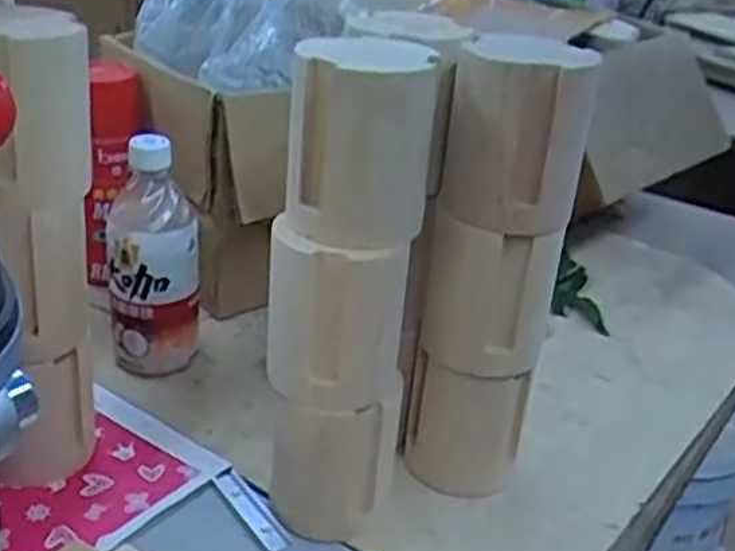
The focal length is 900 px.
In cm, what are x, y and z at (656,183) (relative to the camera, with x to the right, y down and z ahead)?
(33.5, -10.7, 105.9)

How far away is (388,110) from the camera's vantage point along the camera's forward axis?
0.456m

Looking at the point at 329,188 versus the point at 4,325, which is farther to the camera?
the point at 329,188

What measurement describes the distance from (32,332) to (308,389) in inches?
6.77

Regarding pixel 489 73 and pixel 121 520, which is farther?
pixel 121 520

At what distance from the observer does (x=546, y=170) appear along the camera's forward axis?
500 millimetres

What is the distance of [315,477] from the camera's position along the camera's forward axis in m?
0.550

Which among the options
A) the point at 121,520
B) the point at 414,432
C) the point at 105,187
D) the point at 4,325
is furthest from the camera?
the point at 105,187

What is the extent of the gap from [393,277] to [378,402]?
0.079m

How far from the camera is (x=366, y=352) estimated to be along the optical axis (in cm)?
51.5

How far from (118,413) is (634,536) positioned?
0.384m

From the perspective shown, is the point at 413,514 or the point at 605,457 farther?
the point at 605,457

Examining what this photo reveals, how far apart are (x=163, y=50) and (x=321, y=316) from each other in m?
0.417

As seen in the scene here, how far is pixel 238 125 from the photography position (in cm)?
68.9

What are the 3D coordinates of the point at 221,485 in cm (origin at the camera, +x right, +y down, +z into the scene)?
(-9.9, 14.1, 60.1)

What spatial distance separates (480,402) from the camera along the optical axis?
59.4 cm

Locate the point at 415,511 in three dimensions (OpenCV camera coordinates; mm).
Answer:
(32, 154, 590)

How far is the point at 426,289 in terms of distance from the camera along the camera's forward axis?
0.590 metres

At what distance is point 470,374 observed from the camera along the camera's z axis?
0.579 meters

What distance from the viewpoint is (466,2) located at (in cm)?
101.6

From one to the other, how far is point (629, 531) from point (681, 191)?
0.604m

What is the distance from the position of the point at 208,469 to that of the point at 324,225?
0.218 meters

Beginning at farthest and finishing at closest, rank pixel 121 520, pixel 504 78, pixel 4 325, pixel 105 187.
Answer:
1. pixel 105 187
2. pixel 121 520
3. pixel 504 78
4. pixel 4 325
